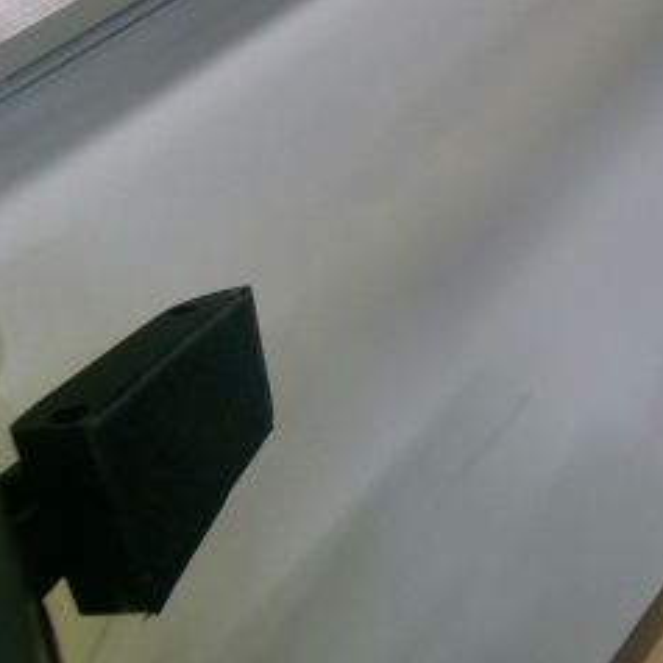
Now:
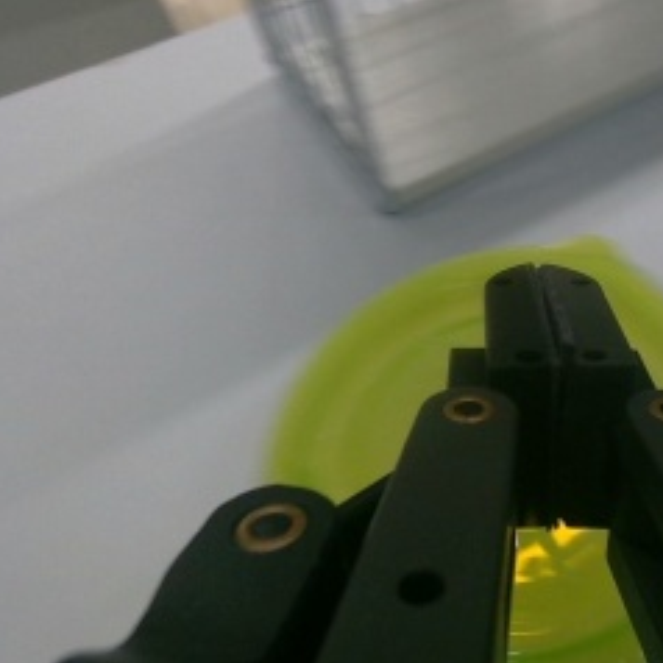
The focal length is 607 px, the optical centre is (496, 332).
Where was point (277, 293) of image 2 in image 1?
out of view
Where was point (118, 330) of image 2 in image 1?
out of view
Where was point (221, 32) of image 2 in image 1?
out of view
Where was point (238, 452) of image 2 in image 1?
out of view
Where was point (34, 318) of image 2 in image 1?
out of view
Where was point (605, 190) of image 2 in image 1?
[147, 107]
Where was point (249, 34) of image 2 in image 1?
out of view
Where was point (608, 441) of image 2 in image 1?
on the gripper
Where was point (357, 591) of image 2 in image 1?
on the gripper
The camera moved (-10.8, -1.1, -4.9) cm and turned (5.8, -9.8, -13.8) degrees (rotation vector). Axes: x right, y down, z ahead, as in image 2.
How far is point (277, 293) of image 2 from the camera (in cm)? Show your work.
In image 1: out of view, so can't triangulate
Estimated depth ≈ 24.7 cm
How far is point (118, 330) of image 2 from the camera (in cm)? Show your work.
In image 1: out of view, so can't triangulate
Estimated depth ≈ 24.2 cm
